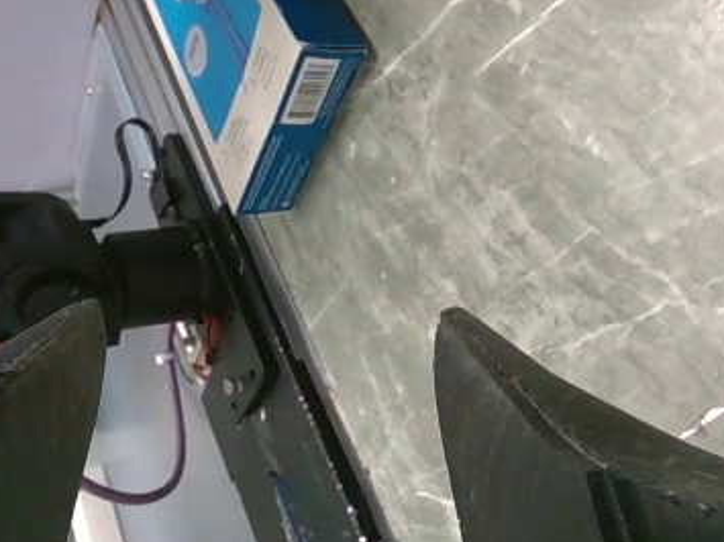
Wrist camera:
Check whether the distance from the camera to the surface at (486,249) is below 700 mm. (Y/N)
Y
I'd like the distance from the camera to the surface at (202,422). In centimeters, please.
Approximately 57.0 cm.
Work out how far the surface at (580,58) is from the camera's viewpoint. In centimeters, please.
Its depth is about 26.0 cm.
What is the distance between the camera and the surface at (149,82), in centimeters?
The camera is 59.0 cm from the surface at (149,82).
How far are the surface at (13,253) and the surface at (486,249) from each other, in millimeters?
Close to 263 mm.
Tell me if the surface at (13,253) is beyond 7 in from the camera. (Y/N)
Y
